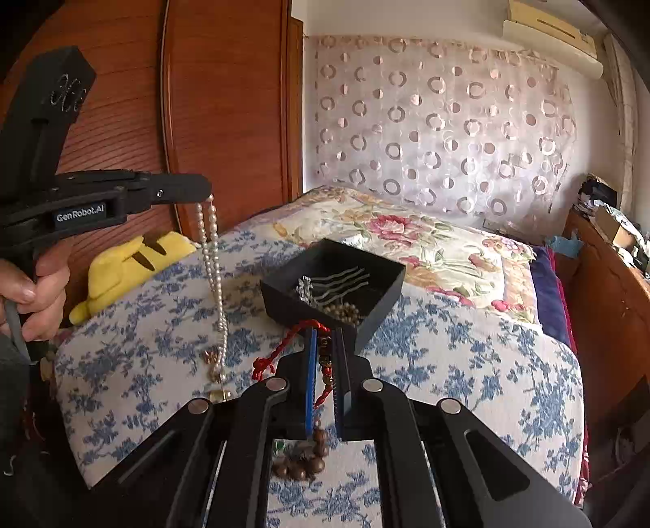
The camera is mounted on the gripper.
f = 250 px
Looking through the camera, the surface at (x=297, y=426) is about 0.067 meters away.
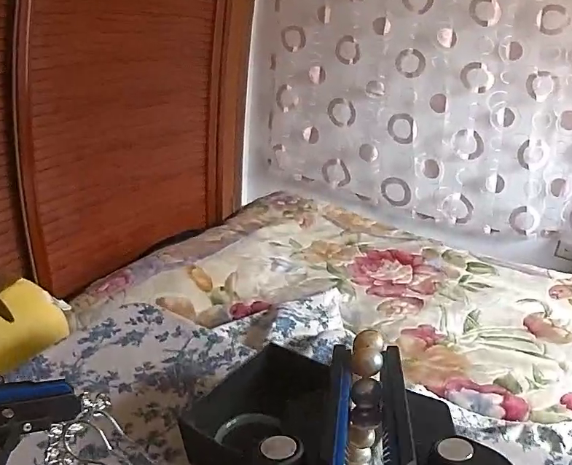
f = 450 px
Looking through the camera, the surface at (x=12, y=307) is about 0.669 meters away.
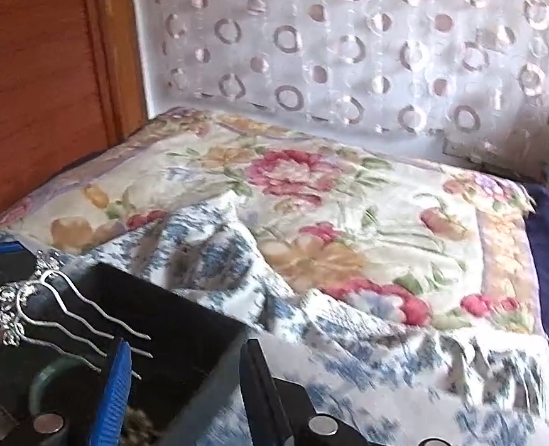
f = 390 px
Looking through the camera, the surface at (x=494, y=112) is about 1.653 meters away.
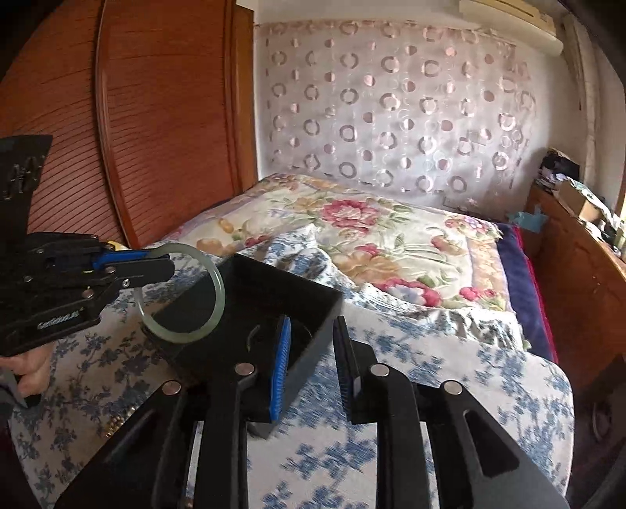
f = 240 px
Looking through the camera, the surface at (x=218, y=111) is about 0.975 meters away.
